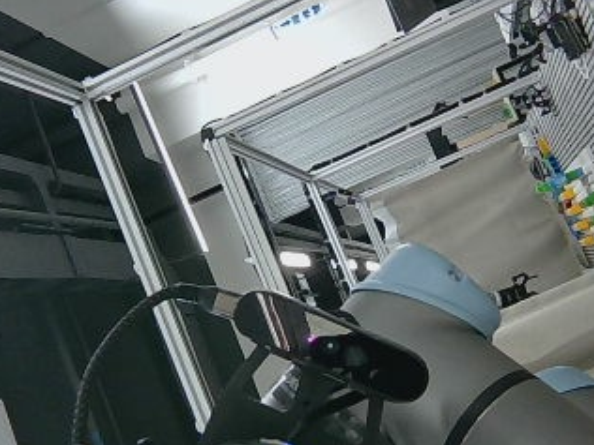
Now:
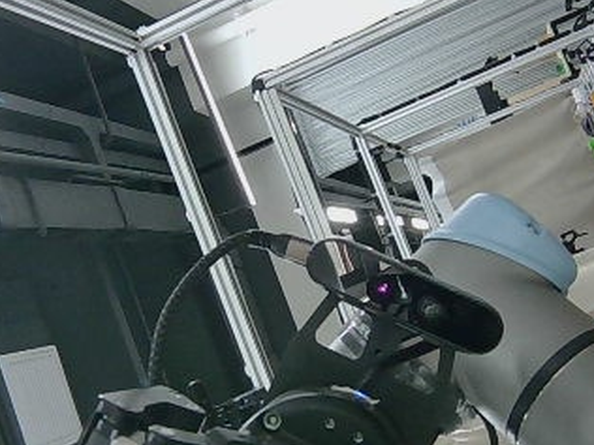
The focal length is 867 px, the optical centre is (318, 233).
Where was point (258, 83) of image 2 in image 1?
[207, 132]
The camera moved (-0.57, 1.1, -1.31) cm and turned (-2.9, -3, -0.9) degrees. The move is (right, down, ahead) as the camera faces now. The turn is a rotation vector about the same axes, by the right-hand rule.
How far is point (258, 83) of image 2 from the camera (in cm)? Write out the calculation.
In image 1: (207, 132)
Lens distortion: small
Without the rotation = (207, 132) rotated by (2.9, 3, 0.9) degrees = (254, 86)
Parallax in x = 254 − 258 = -4 px, too small to triangulate
Estimated depth ≈ 234.2 cm
